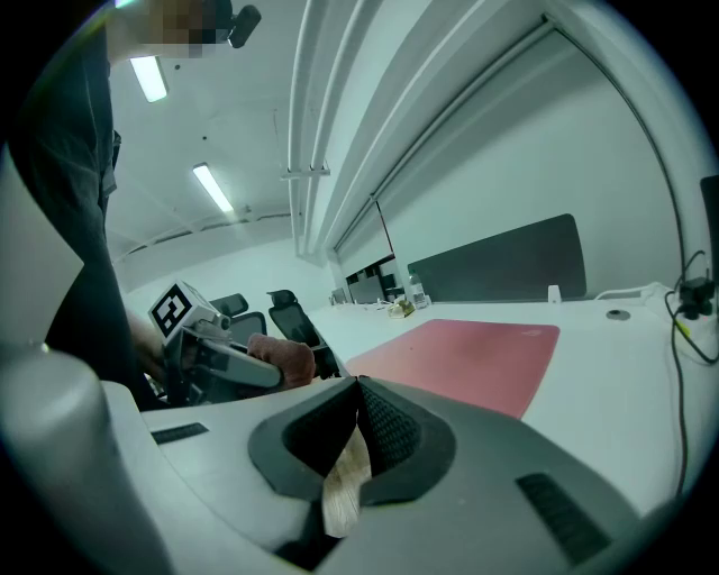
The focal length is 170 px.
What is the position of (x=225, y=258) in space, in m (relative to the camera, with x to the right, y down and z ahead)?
(-2.984, -0.700, 3.200)

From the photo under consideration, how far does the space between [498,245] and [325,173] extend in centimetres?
139.1

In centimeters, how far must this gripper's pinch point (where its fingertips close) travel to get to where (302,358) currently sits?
10.4

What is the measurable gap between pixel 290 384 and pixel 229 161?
3233 millimetres

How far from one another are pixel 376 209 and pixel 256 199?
286.9 cm

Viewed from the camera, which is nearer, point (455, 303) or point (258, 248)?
point (455, 303)

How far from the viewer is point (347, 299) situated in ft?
7.69

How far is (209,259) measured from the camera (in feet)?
10.17

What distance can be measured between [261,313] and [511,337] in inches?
56.05

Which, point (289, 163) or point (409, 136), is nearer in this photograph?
point (409, 136)

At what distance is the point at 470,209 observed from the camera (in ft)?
2.47

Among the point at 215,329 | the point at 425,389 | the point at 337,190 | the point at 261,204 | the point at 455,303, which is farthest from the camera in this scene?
the point at 261,204

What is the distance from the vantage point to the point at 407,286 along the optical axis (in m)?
1.46

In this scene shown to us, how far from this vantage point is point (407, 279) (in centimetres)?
144.4

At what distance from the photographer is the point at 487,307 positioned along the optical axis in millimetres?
554

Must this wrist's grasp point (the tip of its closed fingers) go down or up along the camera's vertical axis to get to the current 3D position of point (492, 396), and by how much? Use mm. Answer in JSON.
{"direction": "down", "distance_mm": 109}

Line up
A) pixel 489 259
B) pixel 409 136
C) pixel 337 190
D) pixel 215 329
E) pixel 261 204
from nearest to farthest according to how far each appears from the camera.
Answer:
pixel 215 329 → pixel 489 259 → pixel 409 136 → pixel 337 190 → pixel 261 204

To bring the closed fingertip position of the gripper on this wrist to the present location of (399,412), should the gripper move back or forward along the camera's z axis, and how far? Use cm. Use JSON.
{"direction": "back", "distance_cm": 3.9}

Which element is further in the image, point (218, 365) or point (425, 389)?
point (425, 389)

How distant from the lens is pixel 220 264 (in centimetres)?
315.8

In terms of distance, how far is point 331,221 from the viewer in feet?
7.36

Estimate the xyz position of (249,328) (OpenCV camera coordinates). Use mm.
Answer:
(-812, 287, 1128)

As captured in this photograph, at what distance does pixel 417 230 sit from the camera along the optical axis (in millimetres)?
1162

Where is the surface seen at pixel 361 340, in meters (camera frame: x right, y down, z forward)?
(0.010, 0.204, 0.663)

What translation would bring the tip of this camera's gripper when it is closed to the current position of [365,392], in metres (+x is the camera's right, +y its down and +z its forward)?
(0.011, 0.009, -0.012)

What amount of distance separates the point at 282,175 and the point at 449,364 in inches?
62.70

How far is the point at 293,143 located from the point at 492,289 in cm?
143.0
